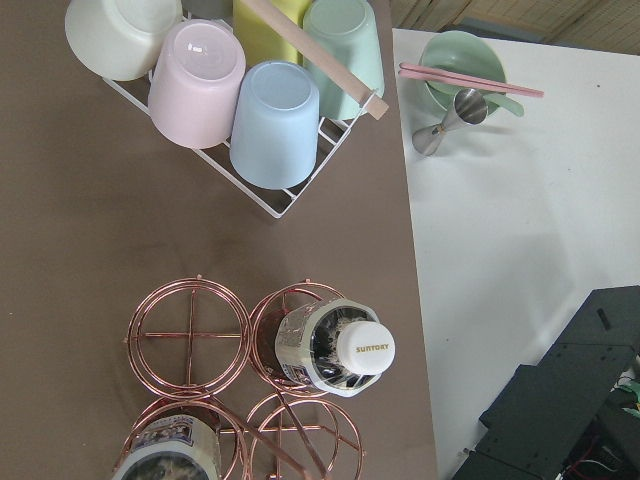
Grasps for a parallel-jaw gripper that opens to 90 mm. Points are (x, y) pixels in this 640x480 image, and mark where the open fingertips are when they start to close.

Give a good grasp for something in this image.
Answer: [[436, 98], [462, 147]]

